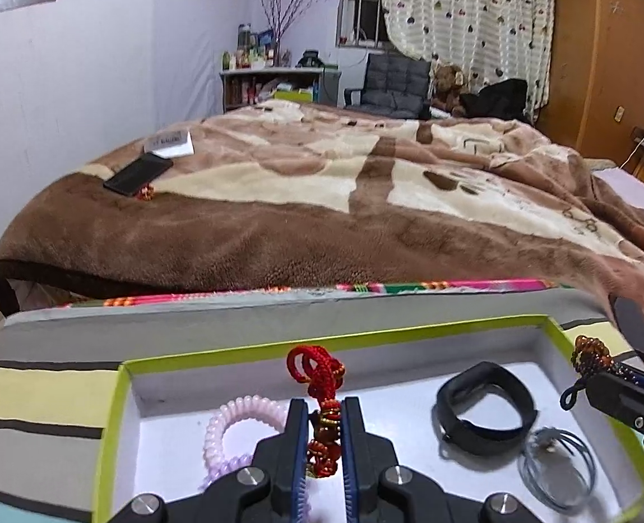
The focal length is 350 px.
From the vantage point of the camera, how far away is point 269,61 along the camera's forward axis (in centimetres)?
219.5

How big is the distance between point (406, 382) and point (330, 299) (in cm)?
8.6

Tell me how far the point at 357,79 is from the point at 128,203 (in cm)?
222.3

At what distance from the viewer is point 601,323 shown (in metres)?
0.256

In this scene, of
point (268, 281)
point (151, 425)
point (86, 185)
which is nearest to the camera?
point (151, 425)

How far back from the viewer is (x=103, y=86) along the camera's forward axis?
4.023 ft

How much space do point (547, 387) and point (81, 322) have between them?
35.1 cm

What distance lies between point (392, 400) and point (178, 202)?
51.6 centimetres

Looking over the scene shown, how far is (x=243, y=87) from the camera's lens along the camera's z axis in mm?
2235

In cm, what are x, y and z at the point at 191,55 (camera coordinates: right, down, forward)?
(-78.9, -132.1, 176.1)

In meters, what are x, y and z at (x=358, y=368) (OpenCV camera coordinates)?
(0.021, 0.060, 0.188)

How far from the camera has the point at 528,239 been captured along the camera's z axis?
544 mm

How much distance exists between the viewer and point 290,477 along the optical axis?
6.9cm

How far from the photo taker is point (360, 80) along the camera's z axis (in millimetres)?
2276

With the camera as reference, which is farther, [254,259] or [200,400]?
[254,259]

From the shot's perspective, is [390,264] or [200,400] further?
[390,264]

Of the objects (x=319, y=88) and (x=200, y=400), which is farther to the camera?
(x=319, y=88)

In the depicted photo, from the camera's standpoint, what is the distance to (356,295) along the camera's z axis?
0.846 ft

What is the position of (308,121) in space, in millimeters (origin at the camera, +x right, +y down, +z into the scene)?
(-47, -507, 1174)

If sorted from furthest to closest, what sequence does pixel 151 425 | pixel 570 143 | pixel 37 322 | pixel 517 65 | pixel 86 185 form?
pixel 517 65 > pixel 570 143 > pixel 86 185 > pixel 37 322 > pixel 151 425

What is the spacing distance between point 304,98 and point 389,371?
86.13 inches

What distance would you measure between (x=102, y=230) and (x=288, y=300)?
0.394m

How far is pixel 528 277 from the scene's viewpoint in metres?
0.433
